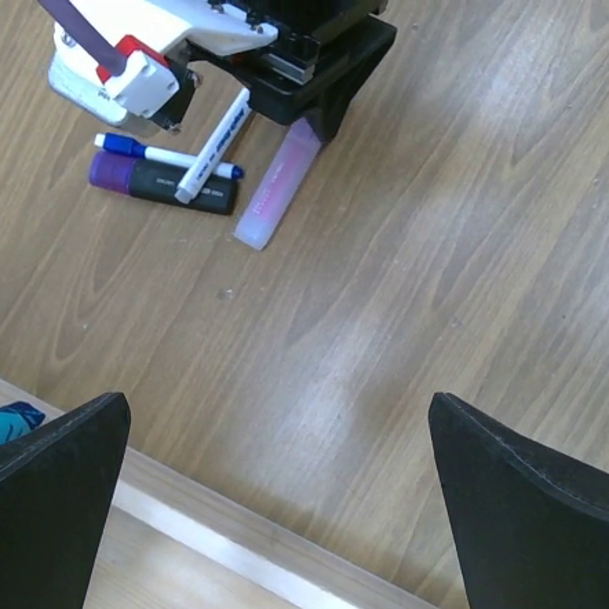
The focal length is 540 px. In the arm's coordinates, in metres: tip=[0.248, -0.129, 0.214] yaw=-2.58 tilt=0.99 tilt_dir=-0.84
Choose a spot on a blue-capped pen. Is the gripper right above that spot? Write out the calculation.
Blue-capped pen: at (113, 143)
Spot straight below the gripper: (369, 395)
Error right in the picture ≈ -0.174 m
Error up in the picture ≈ 0.176 m
Picture right, in the arm's axes = (cos(yaw), sin(yaw)) = (cos(-2.58), sin(-2.58)) = (-0.846, -0.533)
Picture up, in the arm's axes = (-sin(yaw), cos(yaw)) = (0.533, -0.846)
Move = error right * picture right + error up * picture up = -0.174 * (-0.846, -0.533) + 0.176 * (0.533, -0.846) = (0.241, -0.056) m
Target = tip + move = (0.248, -0.129) + (0.241, -0.056) = (0.489, -0.185) m
Length of the move = sqrt(0.241^2 + (-0.056)^2) = 0.247 m
Lined up (within 0.02 m)? 0.247 >= 0.02, so no
